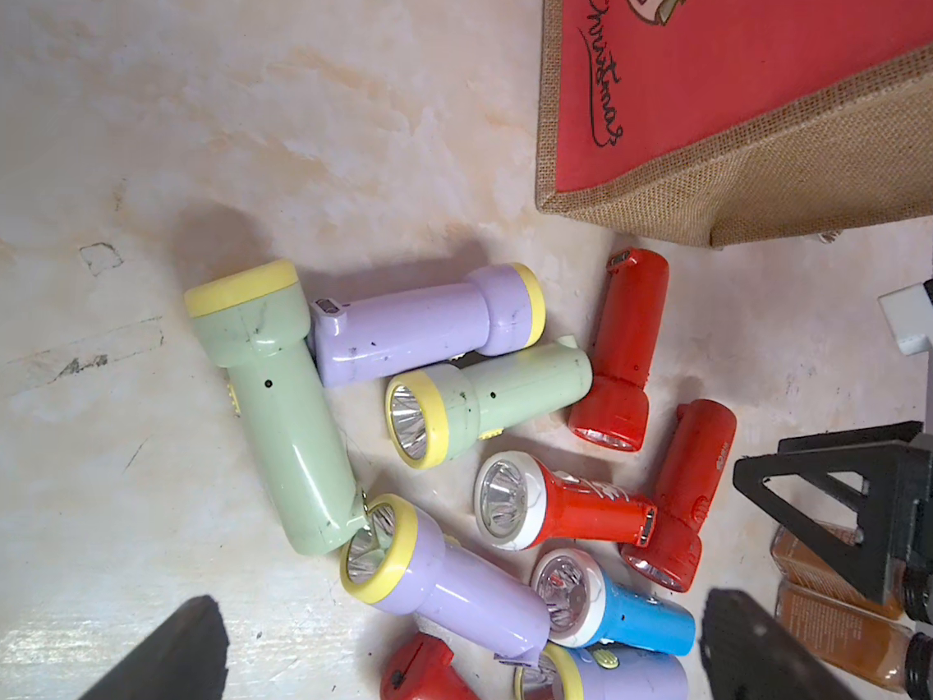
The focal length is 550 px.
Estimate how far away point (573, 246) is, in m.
0.37
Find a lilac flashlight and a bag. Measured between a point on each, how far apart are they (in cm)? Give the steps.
Lilac flashlight: at (389, 334), depth ≈ 25.5 cm
Bag: at (915, 54), depth ≈ 19.1 cm
Gap in the image plane ≈ 21.2 cm
Depth gap = 25.5 − 19.1 = 6.4 cm
Distance = √(gap in the image plane² + depth gap²) = √(21.2² + 6.4²) = 22.1 cm
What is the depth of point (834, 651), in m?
0.43
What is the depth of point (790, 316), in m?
0.50
